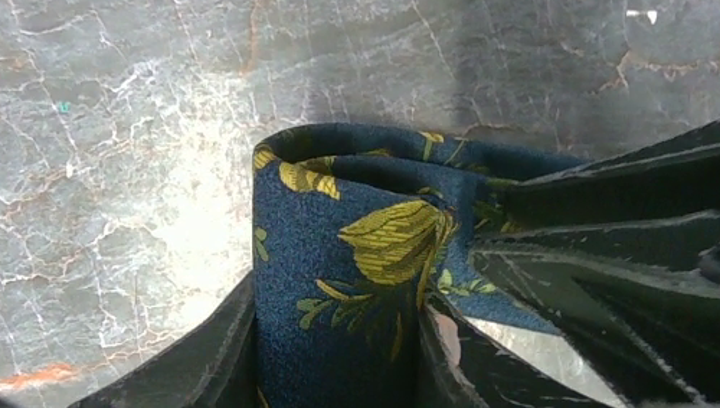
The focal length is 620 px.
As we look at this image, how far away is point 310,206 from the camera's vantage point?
100 mm

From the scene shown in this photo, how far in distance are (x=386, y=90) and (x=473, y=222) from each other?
0.149ft

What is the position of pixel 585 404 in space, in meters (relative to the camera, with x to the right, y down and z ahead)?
(0.027, 0.024, 0.074)

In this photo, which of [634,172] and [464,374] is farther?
[634,172]

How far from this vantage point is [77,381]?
0.194 metres

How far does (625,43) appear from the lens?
18.1cm

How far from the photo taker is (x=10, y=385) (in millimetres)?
194

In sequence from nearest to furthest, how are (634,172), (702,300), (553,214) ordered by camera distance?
(702,300)
(634,172)
(553,214)

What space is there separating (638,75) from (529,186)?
0.168ft

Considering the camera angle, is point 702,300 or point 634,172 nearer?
point 702,300

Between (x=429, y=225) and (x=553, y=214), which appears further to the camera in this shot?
(x=553, y=214)

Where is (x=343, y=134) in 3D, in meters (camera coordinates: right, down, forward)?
(-0.004, -0.018, 0.159)

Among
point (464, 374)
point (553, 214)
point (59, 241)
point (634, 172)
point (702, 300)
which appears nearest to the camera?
point (464, 374)

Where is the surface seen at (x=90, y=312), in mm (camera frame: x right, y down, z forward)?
(-84, 33, 190)

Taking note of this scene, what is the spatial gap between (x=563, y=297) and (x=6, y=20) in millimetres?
168

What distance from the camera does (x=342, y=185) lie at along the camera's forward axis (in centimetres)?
9.9

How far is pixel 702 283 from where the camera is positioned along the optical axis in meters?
0.102

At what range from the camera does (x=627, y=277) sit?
124 millimetres

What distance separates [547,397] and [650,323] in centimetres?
6.4

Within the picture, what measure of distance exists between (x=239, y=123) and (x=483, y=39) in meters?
0.074

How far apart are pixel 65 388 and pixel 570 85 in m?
0.181

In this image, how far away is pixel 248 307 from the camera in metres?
0.115

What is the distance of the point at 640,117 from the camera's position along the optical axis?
0.185 meters
